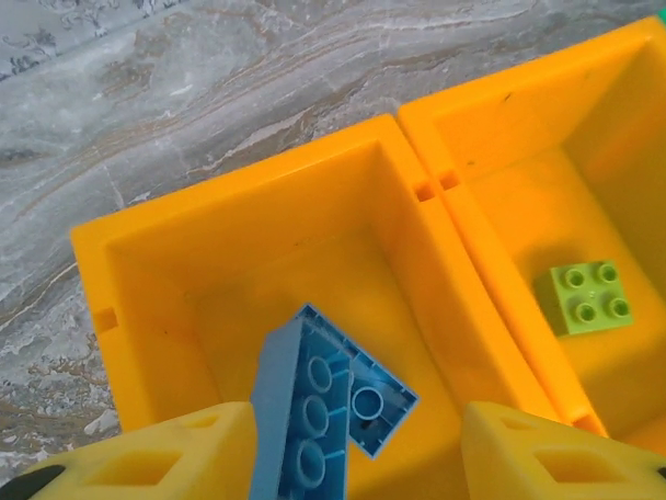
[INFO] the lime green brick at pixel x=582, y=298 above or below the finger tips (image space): above
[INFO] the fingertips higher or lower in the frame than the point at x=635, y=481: higher
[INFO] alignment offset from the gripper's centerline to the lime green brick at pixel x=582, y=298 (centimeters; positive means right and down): (10, 3)
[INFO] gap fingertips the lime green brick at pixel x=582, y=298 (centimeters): 15
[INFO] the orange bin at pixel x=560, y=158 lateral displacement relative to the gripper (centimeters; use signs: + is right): 11
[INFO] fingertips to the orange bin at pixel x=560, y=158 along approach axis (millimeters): 171
